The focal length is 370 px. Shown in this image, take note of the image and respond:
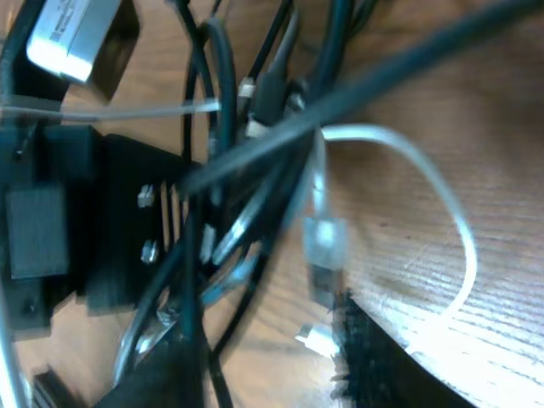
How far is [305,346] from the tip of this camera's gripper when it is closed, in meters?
0.150

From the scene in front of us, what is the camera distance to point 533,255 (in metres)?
0.157

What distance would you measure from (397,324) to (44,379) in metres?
0.534

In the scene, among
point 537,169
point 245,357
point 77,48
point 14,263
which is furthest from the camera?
point 245,357

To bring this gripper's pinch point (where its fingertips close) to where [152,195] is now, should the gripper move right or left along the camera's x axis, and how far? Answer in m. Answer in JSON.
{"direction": "left", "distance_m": 0.042}

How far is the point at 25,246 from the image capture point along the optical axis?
111 millimetres

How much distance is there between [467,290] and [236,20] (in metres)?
0.241

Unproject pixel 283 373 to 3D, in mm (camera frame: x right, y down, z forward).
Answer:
(8, 112, 244)

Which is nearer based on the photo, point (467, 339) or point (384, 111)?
point (467, 339)

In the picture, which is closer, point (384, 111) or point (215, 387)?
point (384, 111)

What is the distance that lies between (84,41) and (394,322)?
19.2 centimetres

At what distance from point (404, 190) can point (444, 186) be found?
0.020 metres

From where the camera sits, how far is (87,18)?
0.132 meters

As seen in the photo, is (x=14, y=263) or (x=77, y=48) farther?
(x=77, y=48)

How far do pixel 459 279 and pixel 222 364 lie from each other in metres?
0.188

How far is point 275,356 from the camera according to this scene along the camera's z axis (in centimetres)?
24.8

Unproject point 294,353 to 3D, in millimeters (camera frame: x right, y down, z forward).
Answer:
(14, 96, 238)

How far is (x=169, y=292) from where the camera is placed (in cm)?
14.0

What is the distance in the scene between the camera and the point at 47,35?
12.8 cm

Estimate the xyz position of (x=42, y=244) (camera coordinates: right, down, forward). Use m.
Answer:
(-0.072, 0.013, 0.112)

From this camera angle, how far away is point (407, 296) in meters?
0.191

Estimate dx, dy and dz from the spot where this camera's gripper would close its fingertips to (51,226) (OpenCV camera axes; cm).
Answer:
(-6.7, -2.7, 1.9)

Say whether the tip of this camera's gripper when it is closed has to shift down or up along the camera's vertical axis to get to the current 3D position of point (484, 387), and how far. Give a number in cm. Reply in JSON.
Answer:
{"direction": "down", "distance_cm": 4.8}

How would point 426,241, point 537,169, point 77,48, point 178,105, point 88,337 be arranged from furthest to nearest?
point 88,337 → point 178,105 → point 426,241 → point 537,169 → point 77,48

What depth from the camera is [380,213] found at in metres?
0.202

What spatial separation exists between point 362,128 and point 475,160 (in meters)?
0.062

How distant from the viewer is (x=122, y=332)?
38.8 cm
